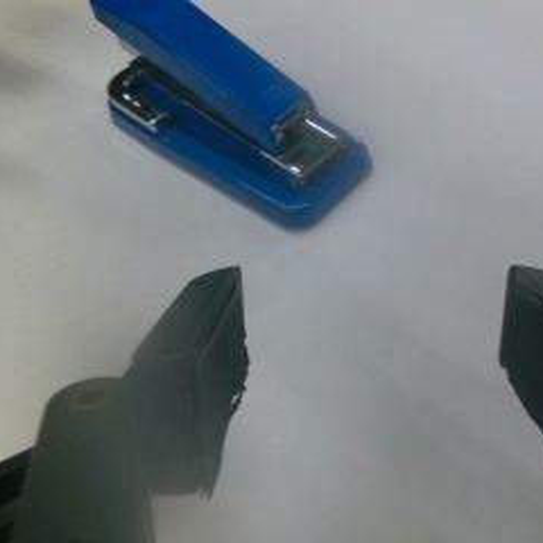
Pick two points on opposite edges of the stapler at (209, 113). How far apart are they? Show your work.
Real size ~ 5.7 cm
Endpoints: (175, 159), (255, 52)
Apparent size = sqrt((255 - 175)**2 + (159 - 52)**2) = 134 px
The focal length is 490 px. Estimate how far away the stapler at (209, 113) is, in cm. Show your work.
Depth = focal length * real size / apparent size = 490 * 5.7 / 134 = 20.8 cm
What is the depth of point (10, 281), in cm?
19.4
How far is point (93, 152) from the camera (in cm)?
23.2
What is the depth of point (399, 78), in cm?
23.8
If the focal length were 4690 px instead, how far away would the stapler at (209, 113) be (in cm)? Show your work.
Depth = focal length * real size / apparent size = 4690 * 5.7 / 134 = 199.5 cm
